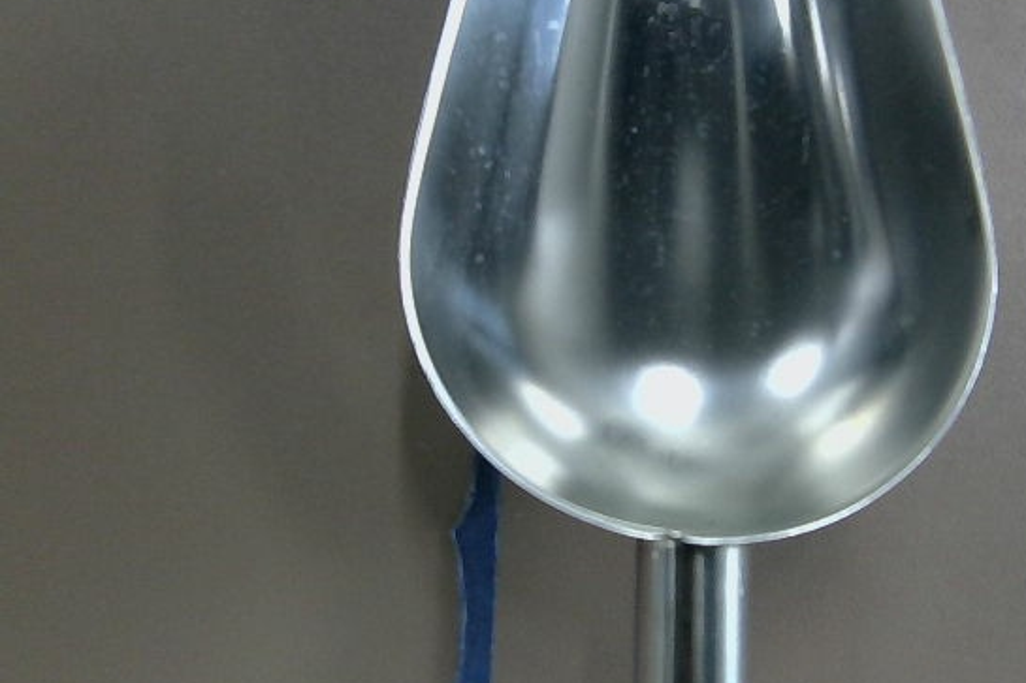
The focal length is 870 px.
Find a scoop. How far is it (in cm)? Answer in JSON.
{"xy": [697, 85], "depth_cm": 17.5}
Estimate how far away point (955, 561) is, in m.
0.189
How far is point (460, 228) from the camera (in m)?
0.156
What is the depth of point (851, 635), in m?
0.188
